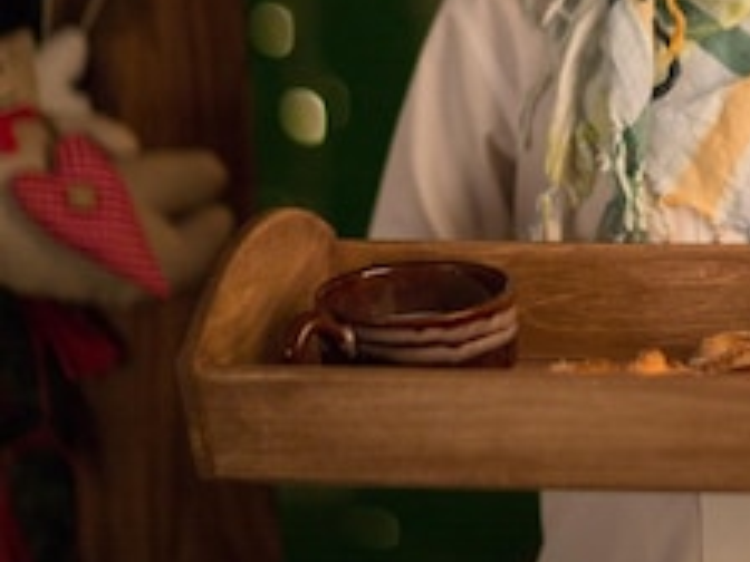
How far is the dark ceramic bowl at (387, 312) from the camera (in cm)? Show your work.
Edge pixels: (288, 337), (518, 337)
True size ≈ 10.5 cm
Size in the image = 518 - 288 = 230 px
Focal length ≈ 5000 px
Depth = focal length × true size / size in the image = 5000 × 10.5 / 230 = 228.3 cm
